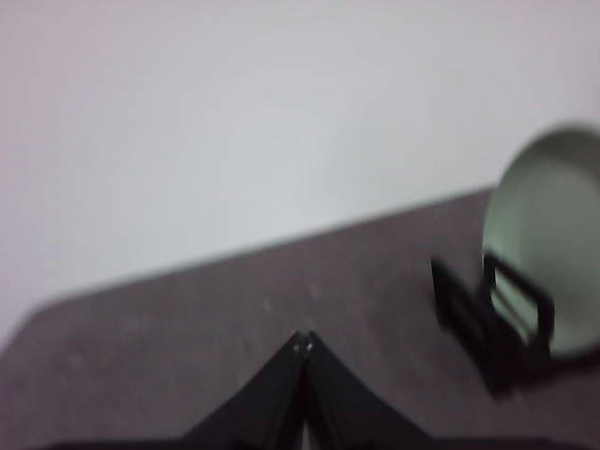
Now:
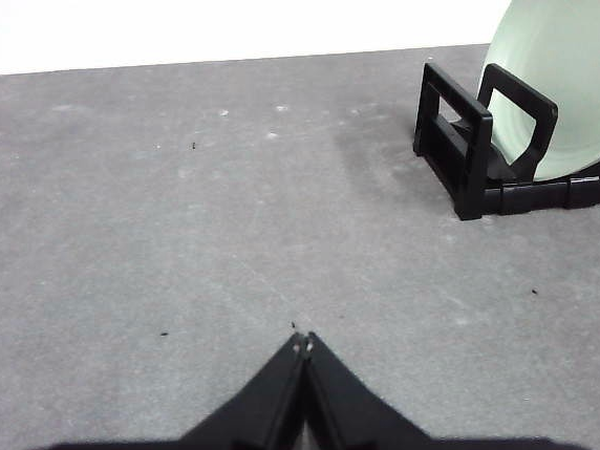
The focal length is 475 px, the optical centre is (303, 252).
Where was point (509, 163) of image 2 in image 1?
[525, 337]
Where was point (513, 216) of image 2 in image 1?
[540, 392]
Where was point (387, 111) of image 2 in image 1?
[408, 283]
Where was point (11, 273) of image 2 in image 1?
out of view
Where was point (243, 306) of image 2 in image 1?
out of view
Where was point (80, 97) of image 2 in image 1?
[144, 306]
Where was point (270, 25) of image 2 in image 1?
[294, 214]
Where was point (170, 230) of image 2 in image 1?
hidden
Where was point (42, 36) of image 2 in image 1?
[108, 255]
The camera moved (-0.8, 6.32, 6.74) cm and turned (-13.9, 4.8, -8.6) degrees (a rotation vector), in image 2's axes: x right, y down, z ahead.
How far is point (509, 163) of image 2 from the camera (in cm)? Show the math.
Same point in image 1: (525, 337)
Lens distortion: small
With the camera's turn undone = (525, 337) rotated by (13.9, -4.8, 8.6) degrees = (468, 248)
Parallax in y = 248 - 163 = 85 px
Pixels from centre = 248 - 252 = -4 px
Depth = (focal length · move down - pixels from centre · move ahead) / parallax = (475 · 6.32 - (-4) · 6.74) / 85 = (3002 - (-26.96)) / 85 = 3028.96 / 85 = 35.6 cm
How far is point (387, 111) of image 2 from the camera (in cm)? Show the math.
Same point in image 1: (408, 283)
Lens distortion: small
With the camera's turn undone = (408, 283) rotated by (13.9, -4.8, 8.6) degrees = (371, 180)
Parallax in y = 180 - 111 = 69 px
Pixels from centre = 180 - 252 = -72 px
Depth = (focal length · move down - pixels from centre · move ahead) / parallax = (475 · 6.32 - (-72) · 6.74) / 69 = (3002 - (-485.28)) / 69 = 3487.28 / 69 = 50.5 cm
